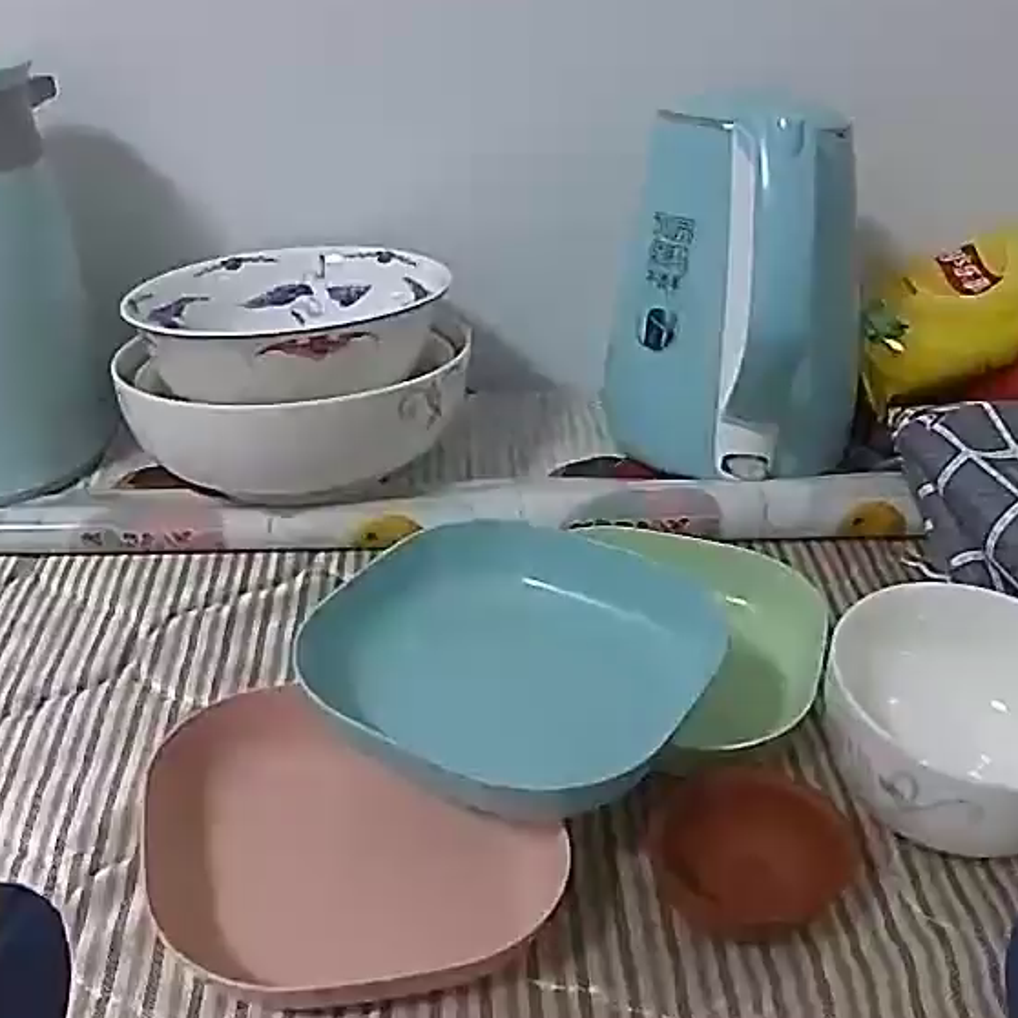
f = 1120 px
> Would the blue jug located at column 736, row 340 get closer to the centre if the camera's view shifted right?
Yes.
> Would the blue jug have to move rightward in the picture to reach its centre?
No.
